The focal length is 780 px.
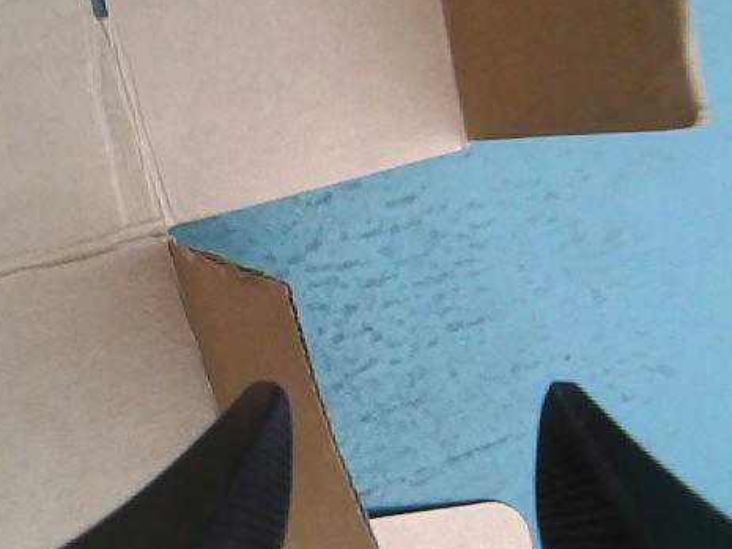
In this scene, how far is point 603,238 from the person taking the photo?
0.282 metres

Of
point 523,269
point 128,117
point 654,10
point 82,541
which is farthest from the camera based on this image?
point 523,269

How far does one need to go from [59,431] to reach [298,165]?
10.2 cm

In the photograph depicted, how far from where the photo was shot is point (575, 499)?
99 millimetres

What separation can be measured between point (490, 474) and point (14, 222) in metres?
0.177

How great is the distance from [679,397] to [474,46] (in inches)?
6.55

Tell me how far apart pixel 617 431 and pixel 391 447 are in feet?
0.565

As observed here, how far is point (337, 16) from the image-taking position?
0.233 meters

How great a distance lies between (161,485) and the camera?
90 millimetres

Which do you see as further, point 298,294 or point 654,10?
point 298,294

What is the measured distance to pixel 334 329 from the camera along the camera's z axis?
0.827 feet

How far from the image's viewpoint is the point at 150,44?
217 mm

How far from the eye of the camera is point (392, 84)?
24.4 centimetres

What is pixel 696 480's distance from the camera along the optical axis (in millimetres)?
320

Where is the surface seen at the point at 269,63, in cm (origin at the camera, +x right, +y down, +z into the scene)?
(-2.8, -6.3, 22.9)

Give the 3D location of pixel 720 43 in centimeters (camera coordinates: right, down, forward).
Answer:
(13.3, -8.7, 28.4)

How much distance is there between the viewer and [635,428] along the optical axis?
0.303 metres

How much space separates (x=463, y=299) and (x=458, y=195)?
0.118 ft

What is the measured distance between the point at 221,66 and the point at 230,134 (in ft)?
0.064

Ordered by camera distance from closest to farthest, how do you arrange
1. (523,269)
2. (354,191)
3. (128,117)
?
(128,117)
(354,191)
(523,269)

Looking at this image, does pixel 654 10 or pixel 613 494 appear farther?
pixel 654 10

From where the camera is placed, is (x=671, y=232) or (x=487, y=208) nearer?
(x=487, y=208)

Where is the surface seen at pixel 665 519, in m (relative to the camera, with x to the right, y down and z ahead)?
(0.031, 0.025, 0.081)
